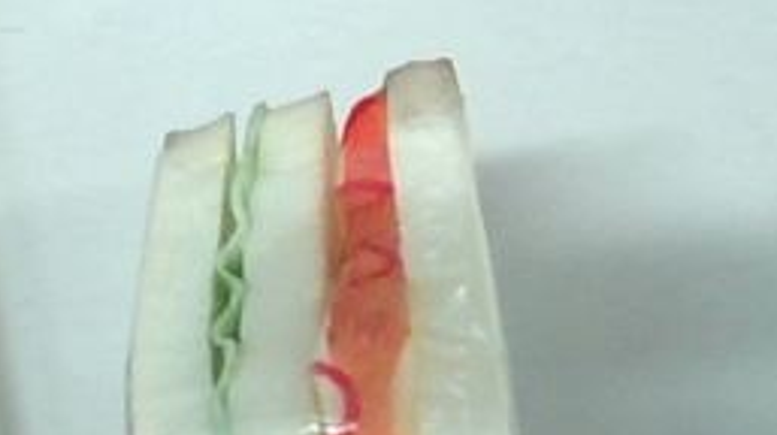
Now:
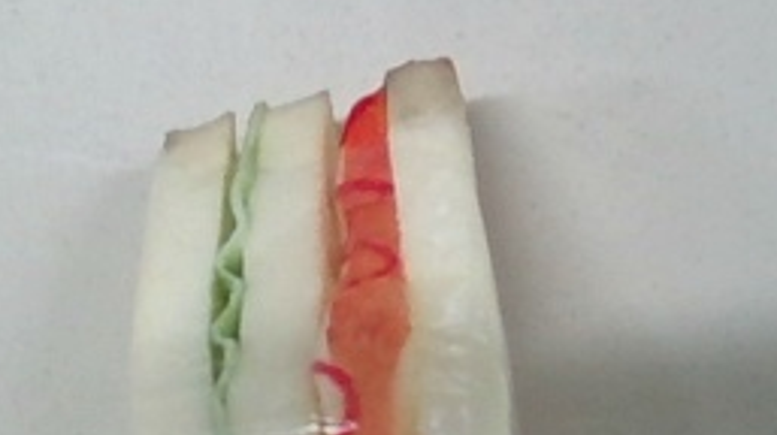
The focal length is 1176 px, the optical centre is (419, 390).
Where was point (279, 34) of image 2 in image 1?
out of view
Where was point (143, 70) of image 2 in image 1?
out of view
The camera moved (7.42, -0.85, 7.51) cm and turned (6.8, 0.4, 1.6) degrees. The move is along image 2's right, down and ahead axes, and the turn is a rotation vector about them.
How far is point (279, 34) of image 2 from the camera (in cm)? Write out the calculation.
Match in image 1: out of view, so can't triangulate
Depth by eye ≈ 20.5 cm
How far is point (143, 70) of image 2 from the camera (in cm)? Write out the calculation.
Match in image 1: out of view, so can't triangulate
Depth by eye ≈ 20.7 cm
